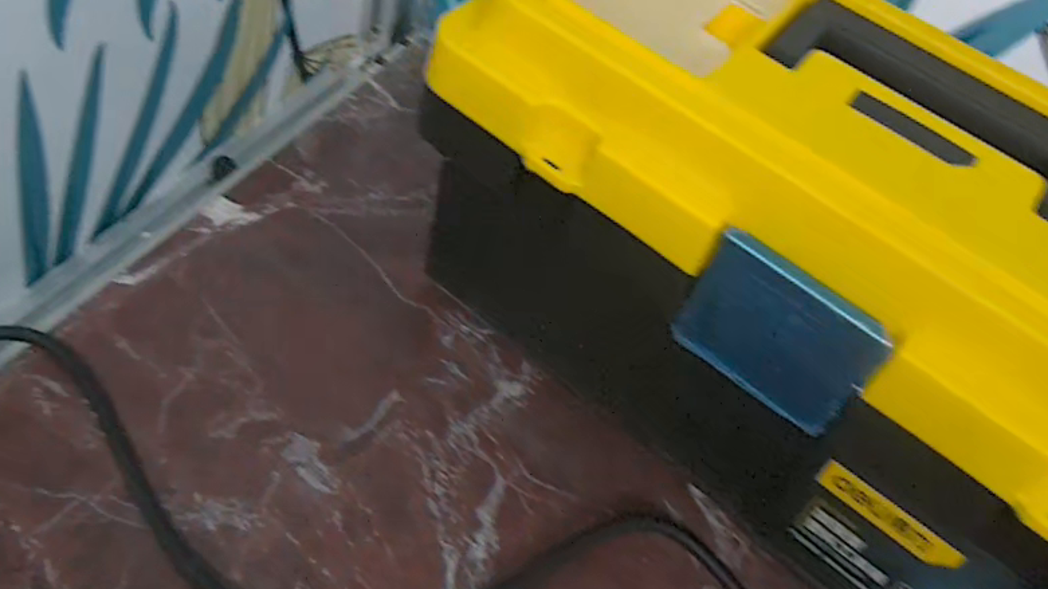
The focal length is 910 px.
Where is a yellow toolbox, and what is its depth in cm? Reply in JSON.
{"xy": [1003, 362], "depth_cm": 29.4}
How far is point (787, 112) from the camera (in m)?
0.34
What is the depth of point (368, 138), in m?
0.56
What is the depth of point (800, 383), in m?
0.33
